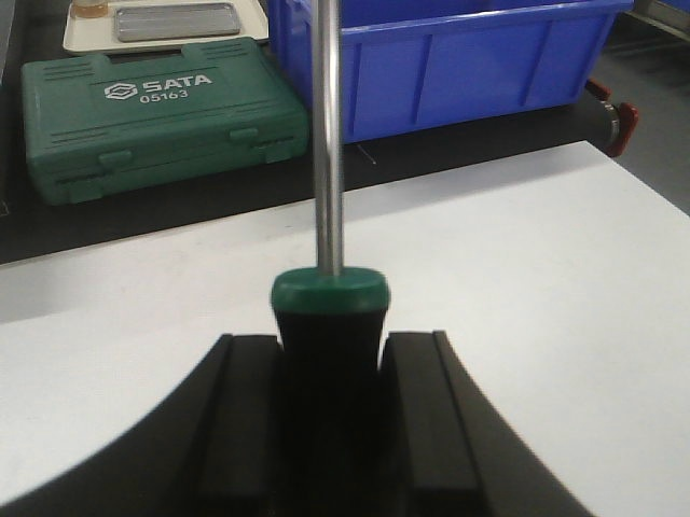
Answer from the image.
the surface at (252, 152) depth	70.0 centimetres.
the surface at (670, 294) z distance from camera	63.0 centimetres.
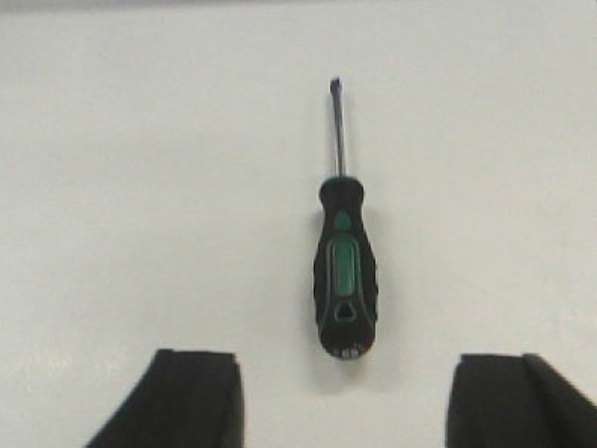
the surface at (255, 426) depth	34.1 centimetres.
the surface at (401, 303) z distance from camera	37.0 centimetres.
